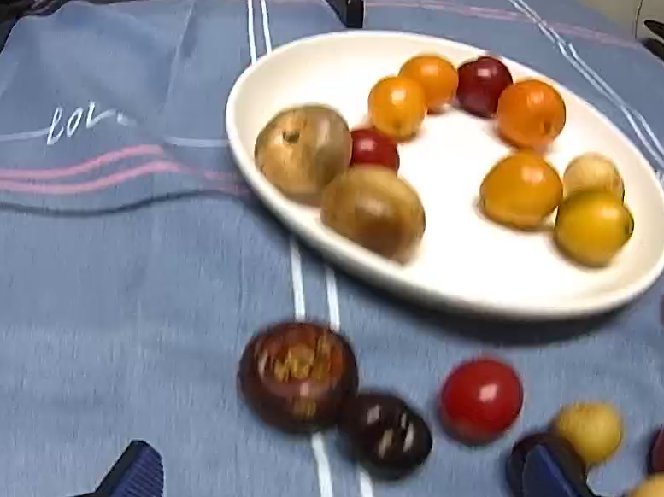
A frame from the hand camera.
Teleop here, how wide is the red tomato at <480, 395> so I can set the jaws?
roughly 31mm
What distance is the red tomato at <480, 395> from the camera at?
roughly 174mm
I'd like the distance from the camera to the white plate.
roughly 241mm
